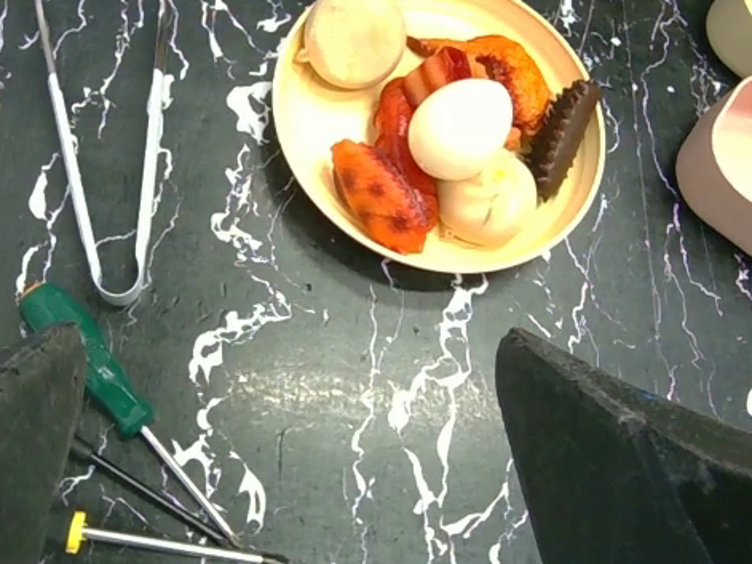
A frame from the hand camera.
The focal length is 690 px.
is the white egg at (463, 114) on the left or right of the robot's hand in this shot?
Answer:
right
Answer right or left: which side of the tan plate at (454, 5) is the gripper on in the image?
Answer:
left
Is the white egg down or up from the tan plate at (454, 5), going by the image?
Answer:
down
